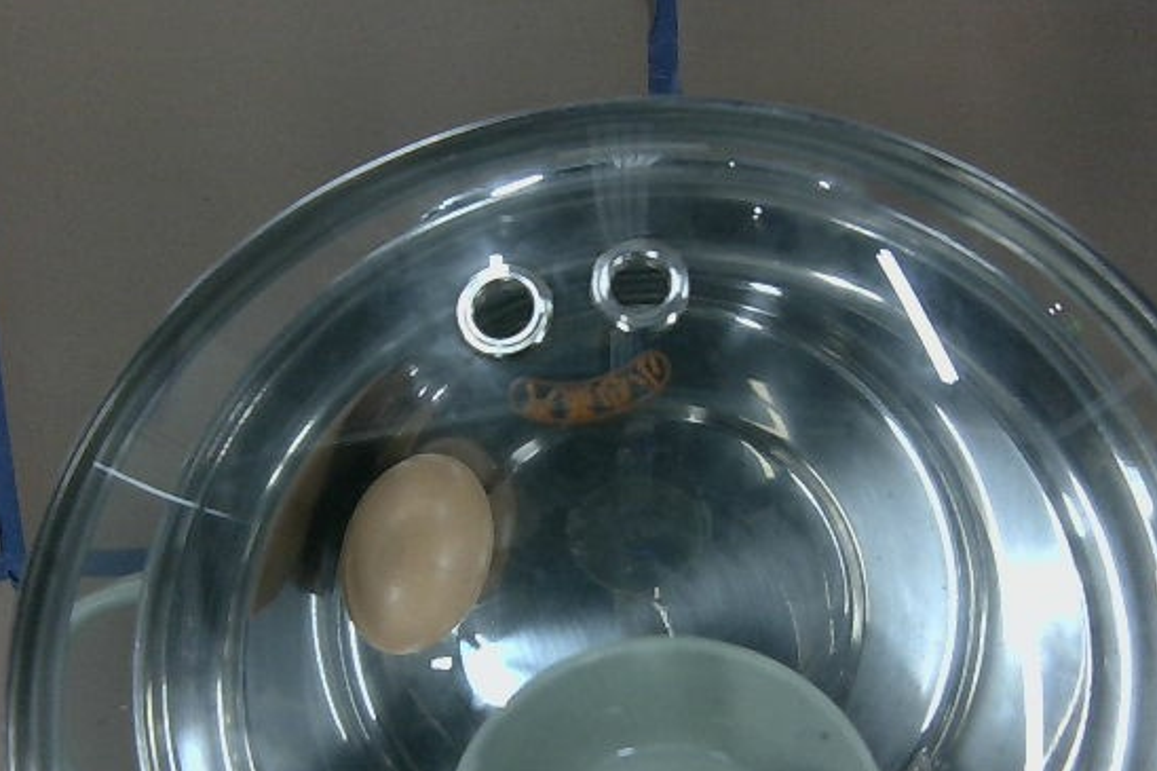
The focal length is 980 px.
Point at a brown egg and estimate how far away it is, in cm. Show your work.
Pixel: (421, 529)
Endpoints: (372, 642), (462, 463)
Apparent size = √((462 - 372)² + (642 - 463)²) = 200 px
Actual size ≈ 5.4 cm
Depth = focal length × actual size / apparent size = 980 × 5.4 / 200 = 26.5 cm
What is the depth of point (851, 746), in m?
0.16
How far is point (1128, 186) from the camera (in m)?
0.32
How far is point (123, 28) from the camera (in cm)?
32.5
